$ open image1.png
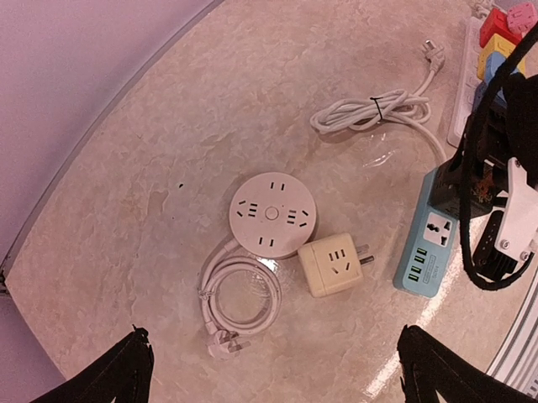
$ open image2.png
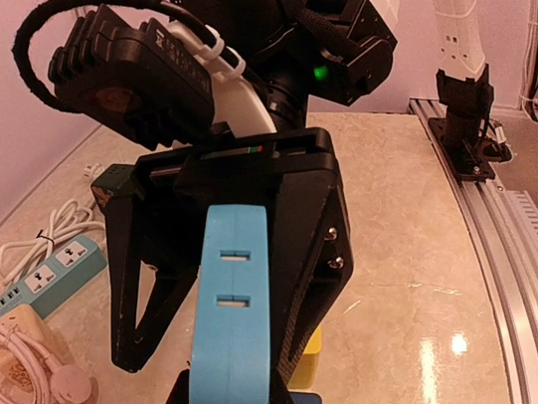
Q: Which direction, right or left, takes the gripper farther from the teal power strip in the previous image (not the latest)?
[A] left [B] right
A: A
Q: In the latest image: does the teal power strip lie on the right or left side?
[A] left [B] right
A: A
